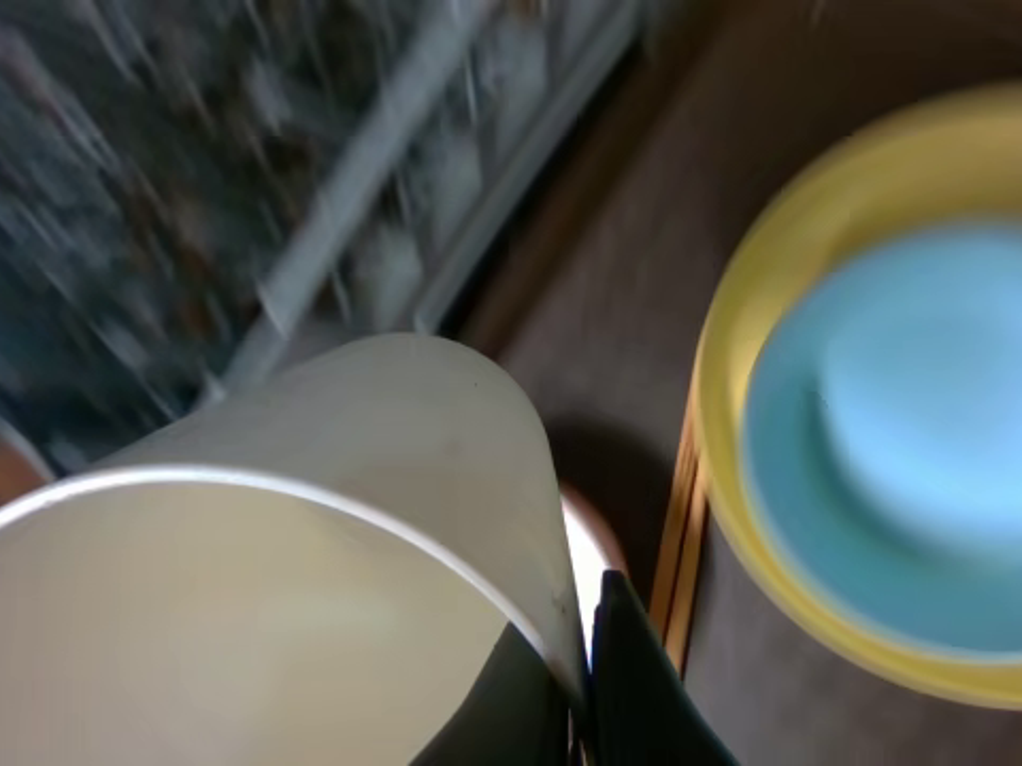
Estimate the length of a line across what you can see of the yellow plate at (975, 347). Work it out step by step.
Real span ≈ 19.9 cm
Opposite edges: (975, 92), (975, 703)
Span in pixels = 703 − 92 = 611 px
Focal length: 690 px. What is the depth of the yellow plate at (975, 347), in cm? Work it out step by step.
Distance from the camera = focal length × real span ÷ span in pixels = 690 × 19.9 ÷ 611 = 22.5 cm
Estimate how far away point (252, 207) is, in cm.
33.9
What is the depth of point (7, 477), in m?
0.30
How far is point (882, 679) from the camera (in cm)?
24.2
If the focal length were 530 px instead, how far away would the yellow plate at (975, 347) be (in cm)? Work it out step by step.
Distance from the camera = focal length × real span ÷ span in pixels = 530 × 19.9 ÷ 611 = 17.3 cm
